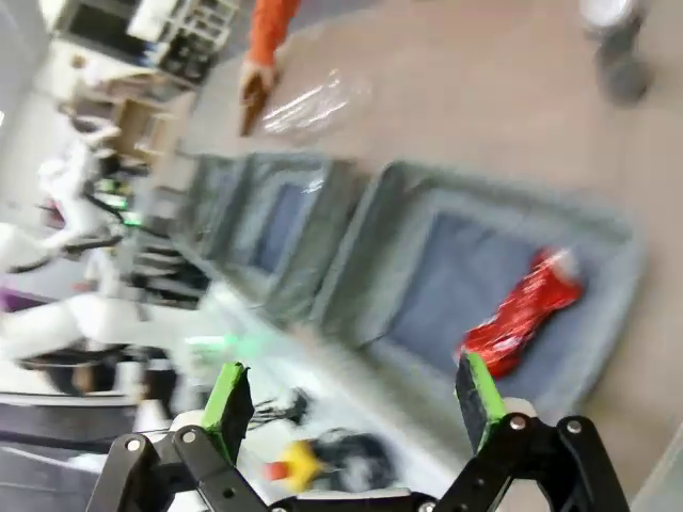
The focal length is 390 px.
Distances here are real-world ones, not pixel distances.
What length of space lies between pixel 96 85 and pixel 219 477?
5633 millimetres

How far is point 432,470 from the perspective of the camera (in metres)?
0.507

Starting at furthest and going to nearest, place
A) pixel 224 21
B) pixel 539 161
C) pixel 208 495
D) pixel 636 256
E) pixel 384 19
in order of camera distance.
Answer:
pixel 224 21 → pixel 384 19 → pixel 539 161 → pixel 636 256 → pixel 208 495

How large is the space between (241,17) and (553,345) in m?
5.730

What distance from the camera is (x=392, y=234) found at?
1.494 ft

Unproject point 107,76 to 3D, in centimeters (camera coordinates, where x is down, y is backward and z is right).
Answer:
(-263.1, -423.6, -327.9)

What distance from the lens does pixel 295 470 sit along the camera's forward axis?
0.627 metres

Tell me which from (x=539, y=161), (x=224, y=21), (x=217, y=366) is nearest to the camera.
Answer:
(x=539, y=161)

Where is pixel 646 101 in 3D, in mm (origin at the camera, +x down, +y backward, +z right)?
(-161, -273, 299)

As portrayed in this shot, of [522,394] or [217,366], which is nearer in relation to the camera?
[522,394]

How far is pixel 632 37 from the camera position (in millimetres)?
212

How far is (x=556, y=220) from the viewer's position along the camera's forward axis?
1.062 feet

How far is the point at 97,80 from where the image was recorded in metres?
4.163

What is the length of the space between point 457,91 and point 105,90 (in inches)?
206.88

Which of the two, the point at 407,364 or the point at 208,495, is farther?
the point at 407,364

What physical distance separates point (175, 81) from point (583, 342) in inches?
217.48

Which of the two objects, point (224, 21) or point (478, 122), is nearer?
point (478, 122)

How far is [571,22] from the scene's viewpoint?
1.110ft

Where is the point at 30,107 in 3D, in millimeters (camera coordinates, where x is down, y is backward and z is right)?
(-2181, -3759, -4311)

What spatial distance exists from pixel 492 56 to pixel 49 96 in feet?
19.264

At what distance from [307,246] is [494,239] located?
22.0 cm

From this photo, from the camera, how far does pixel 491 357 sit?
31.5cm

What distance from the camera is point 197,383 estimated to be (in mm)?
987
